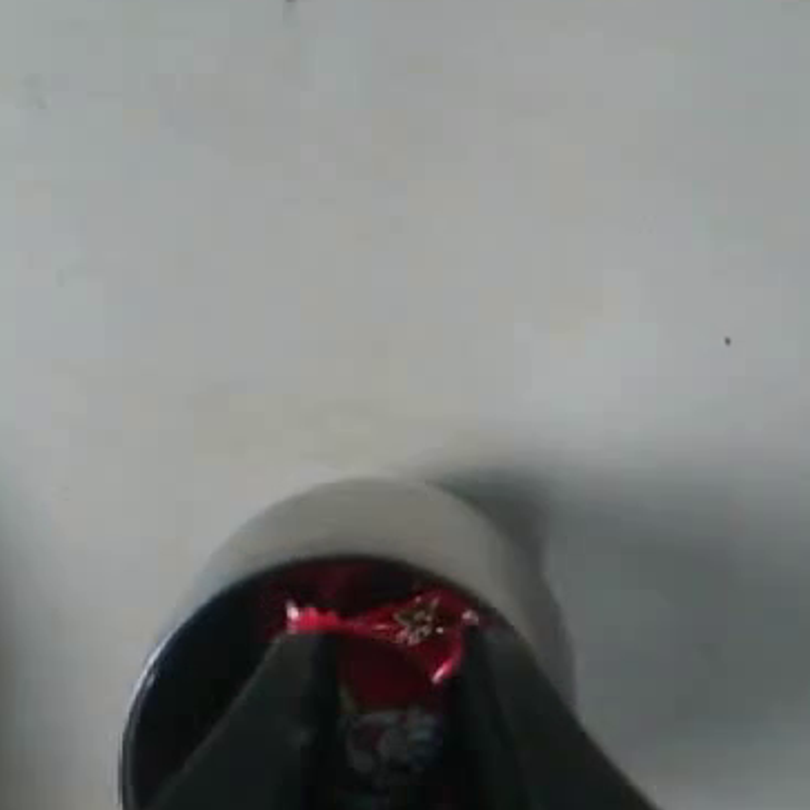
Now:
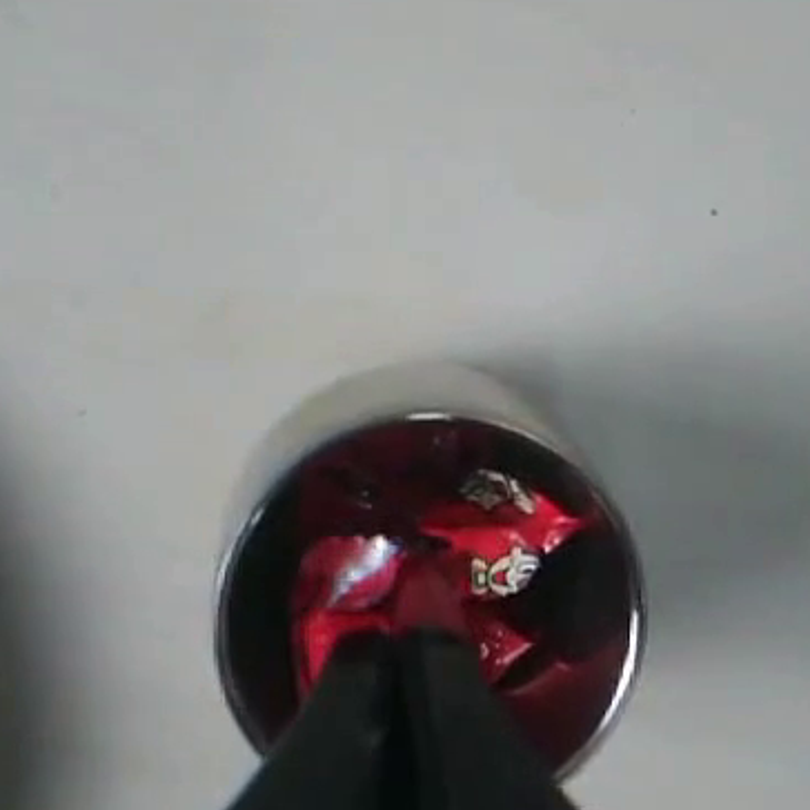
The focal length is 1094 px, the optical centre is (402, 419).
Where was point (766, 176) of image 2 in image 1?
[782, 309]
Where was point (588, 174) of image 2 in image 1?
[593, 293]
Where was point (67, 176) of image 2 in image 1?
[72, 259]
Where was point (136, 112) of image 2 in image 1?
[143, 200]
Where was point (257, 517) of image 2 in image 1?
[174, 643]
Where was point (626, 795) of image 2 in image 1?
out of view
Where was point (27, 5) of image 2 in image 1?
[47, 91]
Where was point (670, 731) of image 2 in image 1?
out of view
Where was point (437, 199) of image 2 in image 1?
[435, 306]
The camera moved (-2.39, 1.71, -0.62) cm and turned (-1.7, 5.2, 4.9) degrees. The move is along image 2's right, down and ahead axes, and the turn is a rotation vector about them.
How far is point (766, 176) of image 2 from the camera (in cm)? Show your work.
Same point in image 1: (782, 309)
Lens distortion: small
Without the rotation = (782, 309) rotated by (1.7, -5.2, -4.9) degrees = (663, 252)
Shift in x = 663 - 766 = -103 px
Pixels from centre = 663 - 402 = 261 px
Depth = (focal length × move right - pixels from centre × move ahead) / shift = (1094 × (-2.39) - 261 × (-0.62)) / (-103) = (-2614.66 - (-161.82)) / (-103) = -2452.84 / (-103) = 23.8 cm
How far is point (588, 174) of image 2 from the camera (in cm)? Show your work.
Same point in image 1: (593, 293)
Lens distortion: small
Without the rotation = (593, 293) rotated by (1.7, -5.2, -4.9) degrees = (480, 250)
Shift in x = 480 - 588 = -108 px
Pixels from centre = 480 - 402 = 78 px
Depth = (focal length × move right - pixels from centre × move ahead) / shift = (1094 × (-2.39) - 78 × (-0.62)) / (-108) = (-2614.66 - (-48.36)) / (-108) = -2566.3 / (-108) = 23.8 cm
